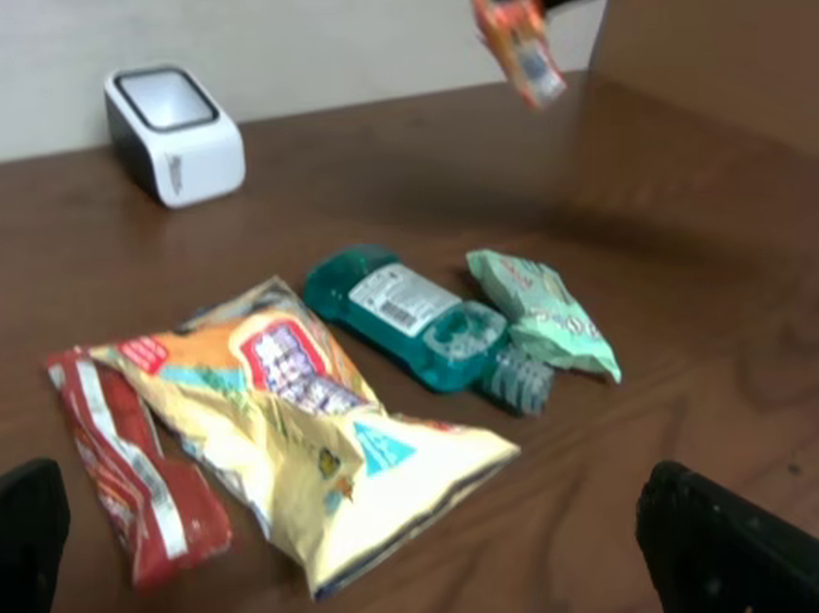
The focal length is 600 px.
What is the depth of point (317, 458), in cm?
27.6
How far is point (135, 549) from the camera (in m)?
0.254
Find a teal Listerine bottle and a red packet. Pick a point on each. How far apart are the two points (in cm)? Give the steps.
Teal Listerine bottle: at (440, 333), depth ≈ 37.1 cm
Red packet: at (161, 504), depth ≈ 26.5 cm
Difference in the image plane ≈ 15.5 cm
Depth difference = 37.1 − 26.5 = 10.6 cm
Total distance = √(difference in the image plane² + depth difference²) = √(15.5² + 10.6²) = 18.8 cm
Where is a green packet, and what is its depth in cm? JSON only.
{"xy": [555, 335], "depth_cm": 38.3}
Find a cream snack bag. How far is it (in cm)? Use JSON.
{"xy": [346, 473], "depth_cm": 25.1}
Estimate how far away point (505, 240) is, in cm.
54.8
